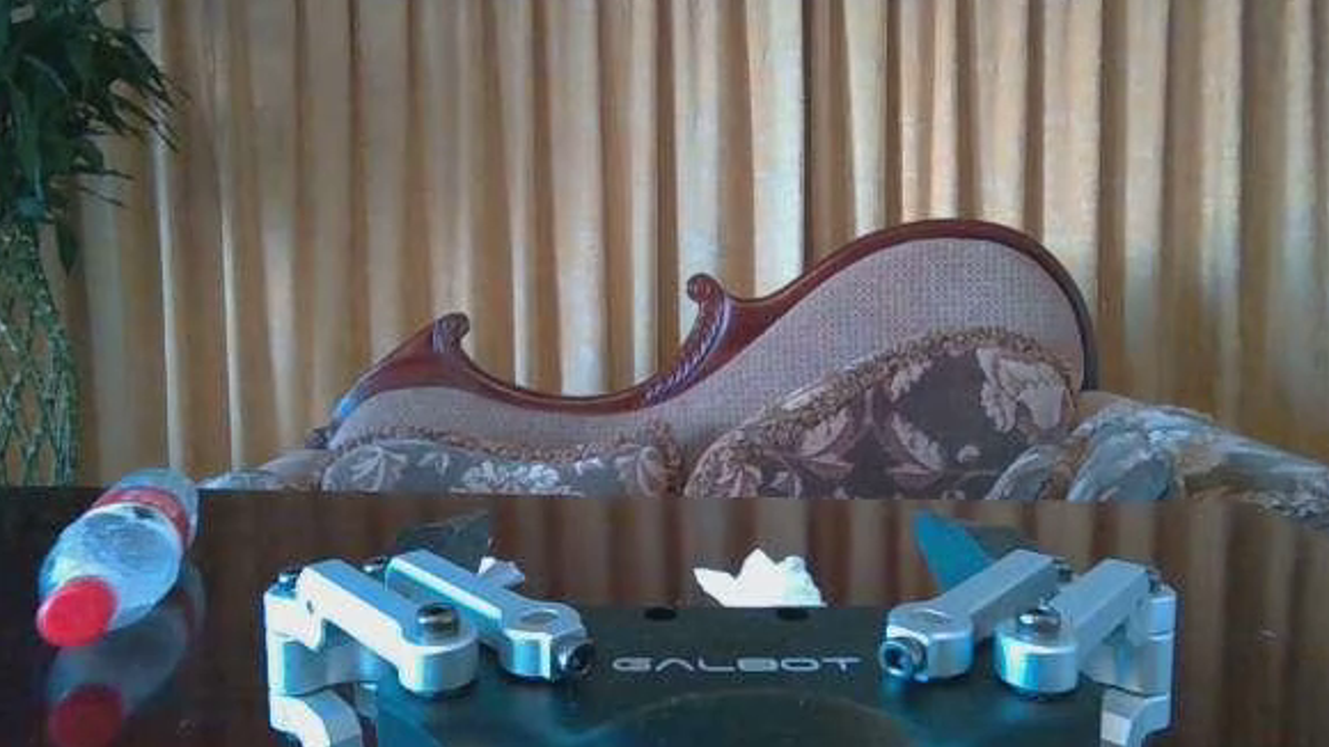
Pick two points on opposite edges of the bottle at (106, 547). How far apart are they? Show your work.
Real size: about 6.5 cm
Endpoints: (79, 519), (156, 601)
Apparent size = sqrt((156 - 79)^2 + (601 - 519)^2) = 112 px
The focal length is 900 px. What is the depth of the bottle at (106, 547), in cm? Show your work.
Distance from the camera = focal length * real size / apparent size = 900 * 6.5 / 112 = 52.2 cm
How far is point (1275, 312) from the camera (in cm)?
234.8
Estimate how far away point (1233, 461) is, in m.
1.206
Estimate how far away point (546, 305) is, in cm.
253.1
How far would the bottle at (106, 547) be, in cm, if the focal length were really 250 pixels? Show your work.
Distance from the camera = focal length * real size / apparent size = 250 * 6.5 / 112 = 14.5 cm
